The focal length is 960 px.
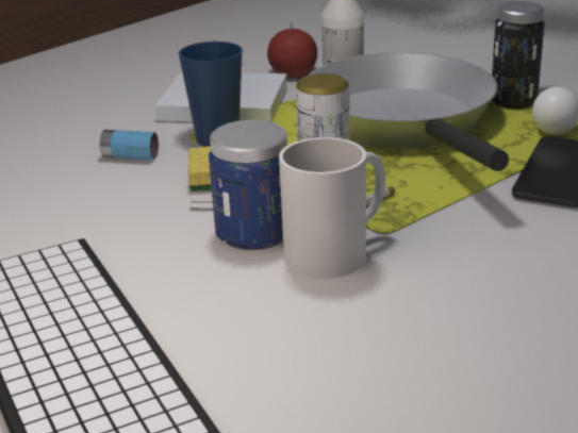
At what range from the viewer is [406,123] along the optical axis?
1.090 meters

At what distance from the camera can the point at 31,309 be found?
0.829m

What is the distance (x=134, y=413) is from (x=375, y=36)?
950mm

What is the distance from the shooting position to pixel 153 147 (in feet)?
3.691

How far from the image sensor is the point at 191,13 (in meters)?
1.662

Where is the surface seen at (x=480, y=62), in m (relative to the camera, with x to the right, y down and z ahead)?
(0.278, -0.224, 1.391)

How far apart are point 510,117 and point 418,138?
156 millimetres

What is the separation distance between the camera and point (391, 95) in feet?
4.168

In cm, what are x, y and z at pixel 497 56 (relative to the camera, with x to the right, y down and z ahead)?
(26.2, -20.0, 120.2)

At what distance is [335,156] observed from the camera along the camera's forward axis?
906mm

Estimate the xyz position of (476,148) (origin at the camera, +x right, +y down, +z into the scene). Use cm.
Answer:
(18.9, -6.9, 96.4)

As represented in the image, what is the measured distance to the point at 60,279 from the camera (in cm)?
87.1

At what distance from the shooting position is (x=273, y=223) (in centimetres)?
92.2

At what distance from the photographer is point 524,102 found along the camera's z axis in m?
1.213

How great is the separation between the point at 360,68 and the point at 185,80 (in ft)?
0.898

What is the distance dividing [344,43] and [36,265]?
1.889 ft
